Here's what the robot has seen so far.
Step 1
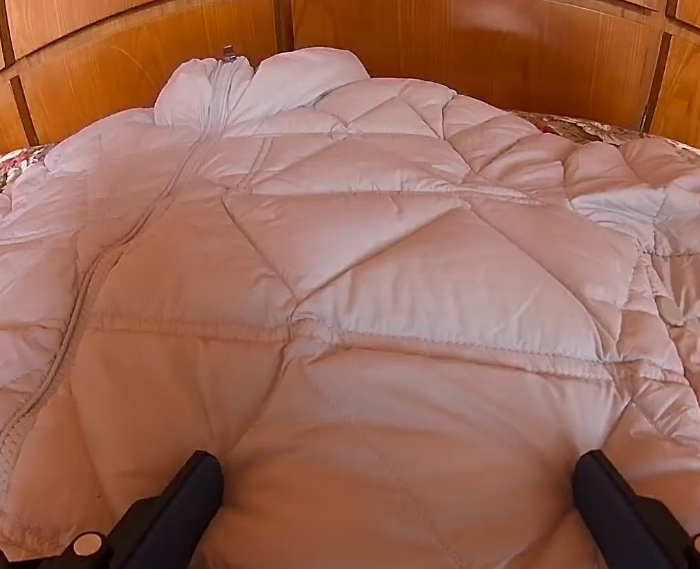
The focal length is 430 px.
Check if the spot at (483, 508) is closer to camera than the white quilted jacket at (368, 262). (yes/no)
yes
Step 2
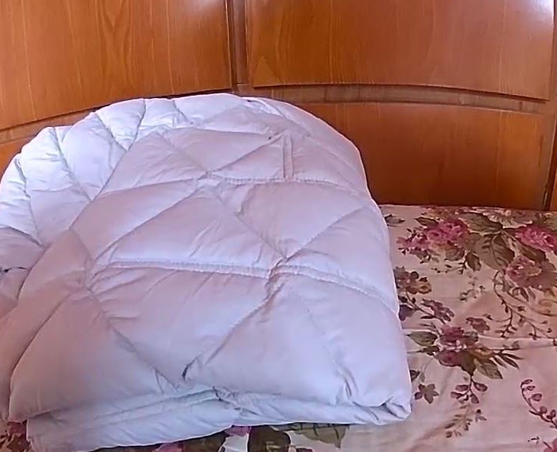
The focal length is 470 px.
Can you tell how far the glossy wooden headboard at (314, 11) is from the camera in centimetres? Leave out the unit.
51.2
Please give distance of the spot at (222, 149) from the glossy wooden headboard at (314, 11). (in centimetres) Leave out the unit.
27.1
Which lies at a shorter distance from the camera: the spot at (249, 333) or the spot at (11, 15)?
spot at (249, 333)
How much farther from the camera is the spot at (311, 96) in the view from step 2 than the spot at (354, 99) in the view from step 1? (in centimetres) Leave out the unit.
27.2
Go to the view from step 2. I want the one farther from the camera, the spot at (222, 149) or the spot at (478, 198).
spot at (478, 198)
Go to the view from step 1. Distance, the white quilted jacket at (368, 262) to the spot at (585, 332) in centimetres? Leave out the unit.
7.4
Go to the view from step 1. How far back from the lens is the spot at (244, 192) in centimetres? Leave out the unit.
19.9
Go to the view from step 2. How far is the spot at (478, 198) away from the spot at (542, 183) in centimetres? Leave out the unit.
9.4
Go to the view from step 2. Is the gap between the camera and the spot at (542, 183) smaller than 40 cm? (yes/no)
no
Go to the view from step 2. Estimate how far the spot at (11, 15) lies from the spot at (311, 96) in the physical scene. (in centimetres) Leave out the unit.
42.5
